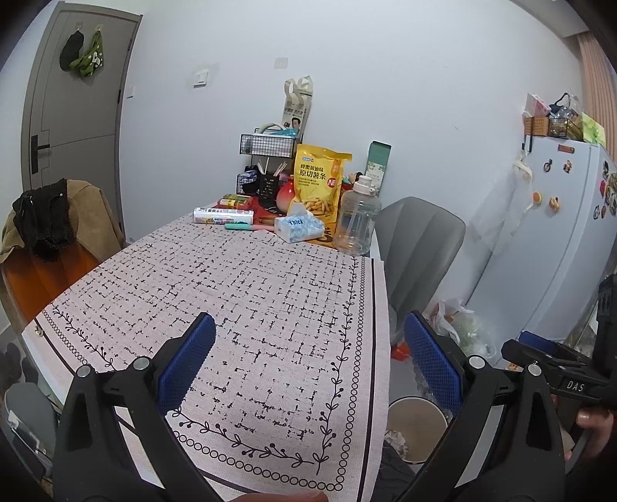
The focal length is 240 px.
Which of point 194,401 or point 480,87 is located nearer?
point 194,401

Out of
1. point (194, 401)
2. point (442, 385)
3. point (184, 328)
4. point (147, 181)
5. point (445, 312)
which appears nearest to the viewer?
point (442, 385)

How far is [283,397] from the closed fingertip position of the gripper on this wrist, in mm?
234

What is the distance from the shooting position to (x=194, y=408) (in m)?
0.233

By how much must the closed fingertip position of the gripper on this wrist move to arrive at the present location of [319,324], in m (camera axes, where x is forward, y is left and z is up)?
(0.298, -0.021, -0.110)

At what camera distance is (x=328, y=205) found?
87.7cm

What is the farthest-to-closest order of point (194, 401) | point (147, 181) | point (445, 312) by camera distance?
point (147, 181) → point (445, 312) → point (194, 401)

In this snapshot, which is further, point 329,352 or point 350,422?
point 329,352

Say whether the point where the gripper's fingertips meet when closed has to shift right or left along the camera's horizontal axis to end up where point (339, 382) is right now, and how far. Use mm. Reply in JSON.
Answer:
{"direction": "right", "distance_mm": 48}

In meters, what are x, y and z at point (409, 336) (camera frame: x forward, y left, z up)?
(0.105, -0.051, -0.044)

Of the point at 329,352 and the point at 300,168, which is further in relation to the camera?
the point at 300,168

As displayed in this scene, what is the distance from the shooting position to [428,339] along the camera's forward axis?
0.283 feet

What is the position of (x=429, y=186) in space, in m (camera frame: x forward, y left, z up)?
(1.011, -0.585, 0.291)

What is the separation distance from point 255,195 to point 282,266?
603mm

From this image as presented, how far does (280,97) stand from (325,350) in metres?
1.115

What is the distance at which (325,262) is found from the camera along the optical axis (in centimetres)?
64.5

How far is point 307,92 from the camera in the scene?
0.911 m

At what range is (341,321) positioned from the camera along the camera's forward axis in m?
0.445

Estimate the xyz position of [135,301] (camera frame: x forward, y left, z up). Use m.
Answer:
(0.368, 0.340, -0.107)

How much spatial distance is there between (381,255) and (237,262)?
0.706 meters

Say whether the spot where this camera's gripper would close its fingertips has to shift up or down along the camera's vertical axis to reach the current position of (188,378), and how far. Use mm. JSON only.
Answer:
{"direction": "down", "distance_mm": 19}

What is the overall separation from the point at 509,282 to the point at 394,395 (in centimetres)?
81.5

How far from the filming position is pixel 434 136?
91.0 centimetres

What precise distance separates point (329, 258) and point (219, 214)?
0.373 metres

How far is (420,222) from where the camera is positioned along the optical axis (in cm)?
93.8

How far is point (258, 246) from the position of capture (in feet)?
2.155

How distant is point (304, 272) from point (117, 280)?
17.91 inches
